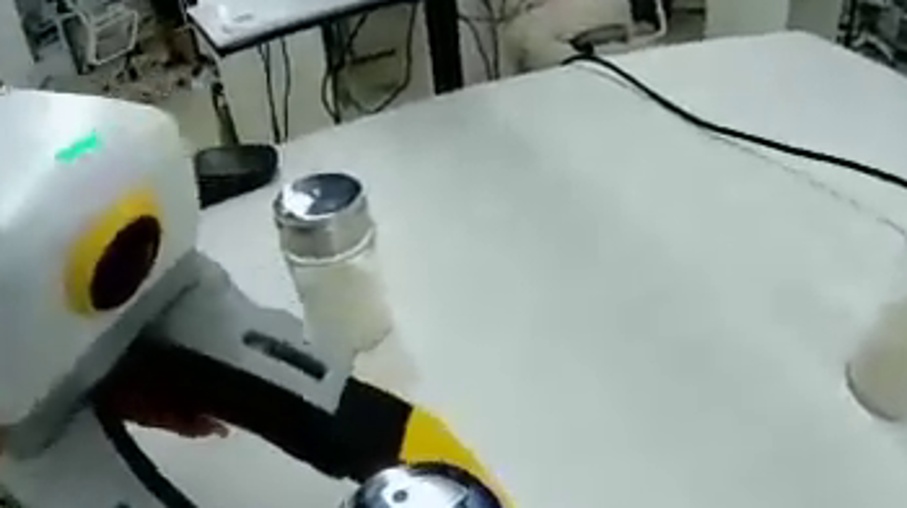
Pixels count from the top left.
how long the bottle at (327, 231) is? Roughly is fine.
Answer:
~0.10 metres
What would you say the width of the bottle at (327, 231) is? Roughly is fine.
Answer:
~0.04 metres
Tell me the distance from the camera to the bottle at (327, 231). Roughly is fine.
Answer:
~0.24 metres
